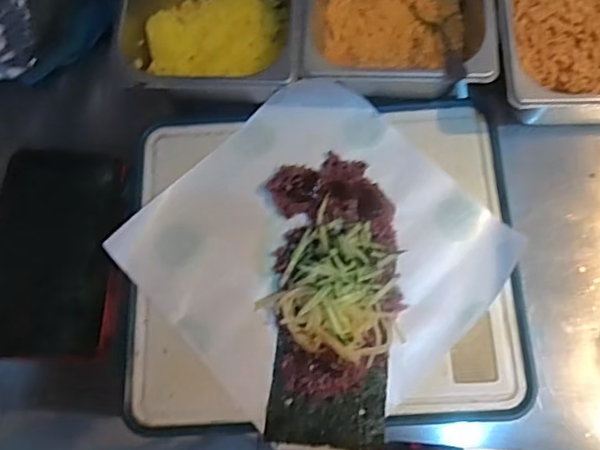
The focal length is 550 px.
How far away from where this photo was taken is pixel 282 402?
1.622 ft

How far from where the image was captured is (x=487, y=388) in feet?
1.577

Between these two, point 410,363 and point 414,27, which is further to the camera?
point 414,27

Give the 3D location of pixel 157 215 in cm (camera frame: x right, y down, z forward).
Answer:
(-13.6, -0.9, 53.4)

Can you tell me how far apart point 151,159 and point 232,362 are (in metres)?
0.220

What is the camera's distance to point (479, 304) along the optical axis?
0.495m

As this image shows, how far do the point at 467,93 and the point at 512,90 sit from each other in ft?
0.241

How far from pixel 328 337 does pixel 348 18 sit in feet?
1.072

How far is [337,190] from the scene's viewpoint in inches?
20.51

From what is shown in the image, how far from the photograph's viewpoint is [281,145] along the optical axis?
1.812ft

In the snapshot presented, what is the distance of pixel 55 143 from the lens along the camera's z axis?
677mm

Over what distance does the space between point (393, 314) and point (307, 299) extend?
0.080 m

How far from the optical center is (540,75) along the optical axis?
493 millimetres

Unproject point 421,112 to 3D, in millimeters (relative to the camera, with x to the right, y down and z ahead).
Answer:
(124, -114, 555)

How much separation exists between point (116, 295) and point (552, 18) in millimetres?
486

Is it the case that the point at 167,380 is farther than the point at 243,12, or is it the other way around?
the point at 243,12

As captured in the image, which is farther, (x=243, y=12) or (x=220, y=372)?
(x=243, y=12)

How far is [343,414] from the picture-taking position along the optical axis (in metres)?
0.482

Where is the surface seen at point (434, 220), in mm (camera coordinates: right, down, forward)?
(129, -4, 524)

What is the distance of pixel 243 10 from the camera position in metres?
0.564

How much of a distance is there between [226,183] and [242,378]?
185mm
